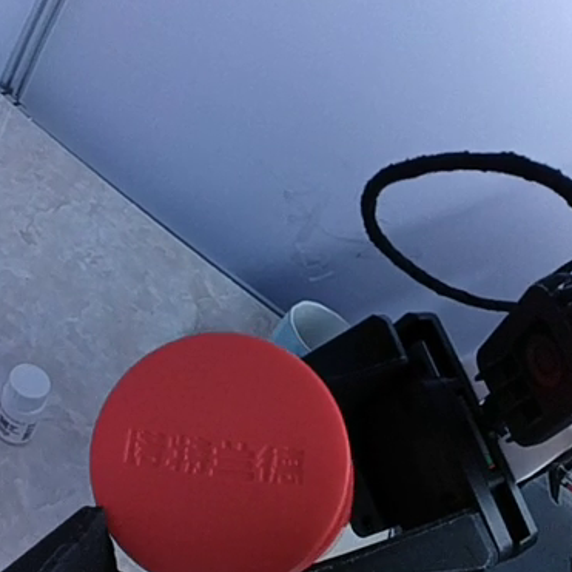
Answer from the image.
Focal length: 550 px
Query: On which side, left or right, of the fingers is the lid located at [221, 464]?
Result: left
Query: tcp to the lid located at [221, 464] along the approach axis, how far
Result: 0.5 cm
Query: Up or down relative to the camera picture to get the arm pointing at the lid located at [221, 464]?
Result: up
